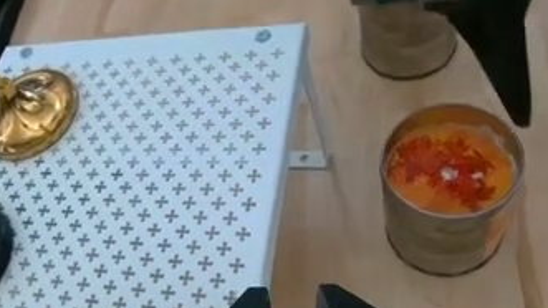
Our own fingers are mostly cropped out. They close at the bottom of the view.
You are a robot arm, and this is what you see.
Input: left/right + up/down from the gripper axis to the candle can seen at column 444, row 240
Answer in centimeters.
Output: right: 11 and down: 7
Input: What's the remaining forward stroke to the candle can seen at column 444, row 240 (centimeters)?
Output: 19
